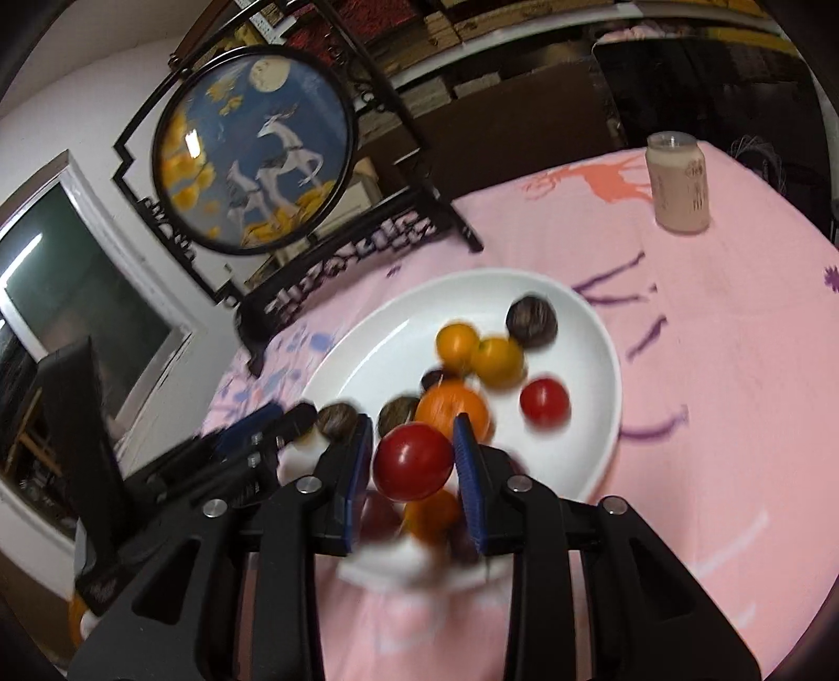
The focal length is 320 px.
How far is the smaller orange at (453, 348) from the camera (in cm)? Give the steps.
Actual size ≈ 3.6 cm
Endpoints: (447, 369), (463, 322)
Size in pixels = sqrt((463 - 447)^2 + (369 - 322)^2) = 50 px
Distance from the camera = focal length * actual size / size in pixels = 320 * 3.6 / 50 = 23.0 cm
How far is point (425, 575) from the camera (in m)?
0.137
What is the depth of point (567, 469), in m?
0.154
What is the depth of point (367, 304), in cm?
42.3
